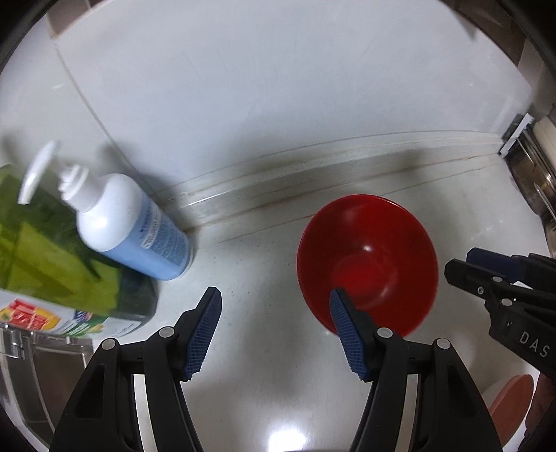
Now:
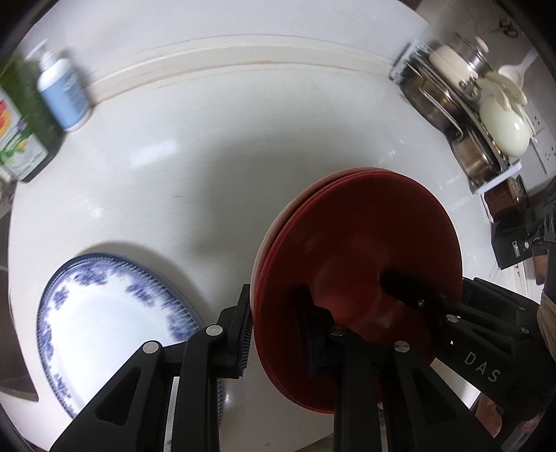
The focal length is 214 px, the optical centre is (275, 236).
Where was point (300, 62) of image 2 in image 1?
[445, 161]
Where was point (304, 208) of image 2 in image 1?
moved
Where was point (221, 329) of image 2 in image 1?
on the gripper
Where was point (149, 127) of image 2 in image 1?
hidden
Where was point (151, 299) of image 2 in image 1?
out of view
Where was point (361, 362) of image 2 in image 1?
on the gripper
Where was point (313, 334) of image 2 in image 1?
on the gripper
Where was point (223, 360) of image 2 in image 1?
on the gripper
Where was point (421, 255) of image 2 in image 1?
out of view
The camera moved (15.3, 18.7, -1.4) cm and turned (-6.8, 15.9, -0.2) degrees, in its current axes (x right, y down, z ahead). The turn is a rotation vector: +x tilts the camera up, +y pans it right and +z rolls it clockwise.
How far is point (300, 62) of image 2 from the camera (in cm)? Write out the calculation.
In image 1: (445, 161)
Lens distortion: too large to triangulate
Depth by eye: about 31.6 cm
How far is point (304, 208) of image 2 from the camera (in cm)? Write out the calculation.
In image 1: it moved, so can't triangulate
Depth by eye: about 9.0 cm
